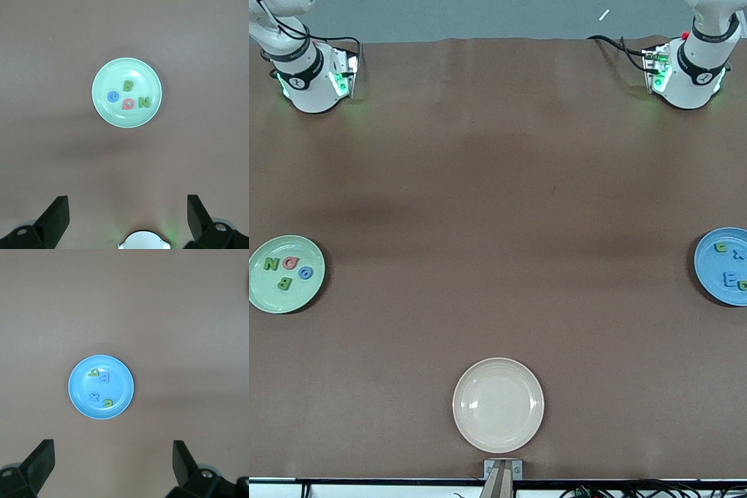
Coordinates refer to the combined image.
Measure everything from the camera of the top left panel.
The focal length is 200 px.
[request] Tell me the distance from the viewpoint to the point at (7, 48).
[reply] The camera is 60.3 centimetres from the point at (7, 48).
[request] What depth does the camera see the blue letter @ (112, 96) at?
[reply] Close to 59.4 centimetres.
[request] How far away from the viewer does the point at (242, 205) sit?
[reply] I'd say 63.9 centimetres.
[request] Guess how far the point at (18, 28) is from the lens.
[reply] Estimated at 58.7 centimetres.
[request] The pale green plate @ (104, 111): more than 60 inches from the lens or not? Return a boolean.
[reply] false
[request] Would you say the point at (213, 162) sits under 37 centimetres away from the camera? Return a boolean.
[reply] false
